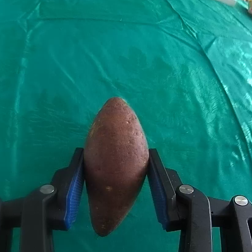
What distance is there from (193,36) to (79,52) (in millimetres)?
185

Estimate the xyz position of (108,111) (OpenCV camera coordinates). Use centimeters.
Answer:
(-1.0, -0.9, 11.2)

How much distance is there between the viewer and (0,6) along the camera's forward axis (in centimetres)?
19.8

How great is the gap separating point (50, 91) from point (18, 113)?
3.7cm

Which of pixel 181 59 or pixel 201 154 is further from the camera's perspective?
pixel 181 59

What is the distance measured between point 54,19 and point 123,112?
7.29 inches

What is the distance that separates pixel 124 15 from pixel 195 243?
278 millimetres

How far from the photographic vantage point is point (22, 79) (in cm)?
15.7

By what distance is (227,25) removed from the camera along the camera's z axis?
330 mm

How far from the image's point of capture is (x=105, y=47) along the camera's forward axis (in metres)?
0.201

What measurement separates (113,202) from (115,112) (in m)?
0.052

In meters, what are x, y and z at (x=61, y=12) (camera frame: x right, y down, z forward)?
(-0.088, -0.155, 0.214)

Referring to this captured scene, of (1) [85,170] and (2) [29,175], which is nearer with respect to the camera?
(1) [85,170]

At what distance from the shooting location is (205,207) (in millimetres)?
67

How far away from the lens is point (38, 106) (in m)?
0.150

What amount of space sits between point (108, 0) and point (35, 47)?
0.522 feet

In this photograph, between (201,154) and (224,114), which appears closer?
(201,154)

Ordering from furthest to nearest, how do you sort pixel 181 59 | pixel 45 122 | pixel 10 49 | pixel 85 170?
pixel 181 59
pixel 10 49
pixel 45 122
pixel 85 170

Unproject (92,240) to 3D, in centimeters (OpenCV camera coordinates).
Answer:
(-2.3, 8.3, 11.7)

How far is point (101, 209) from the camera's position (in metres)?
0.094

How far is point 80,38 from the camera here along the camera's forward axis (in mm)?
198

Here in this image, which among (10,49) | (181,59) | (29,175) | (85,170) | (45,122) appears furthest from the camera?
(181,59)

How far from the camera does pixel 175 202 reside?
0.244ft
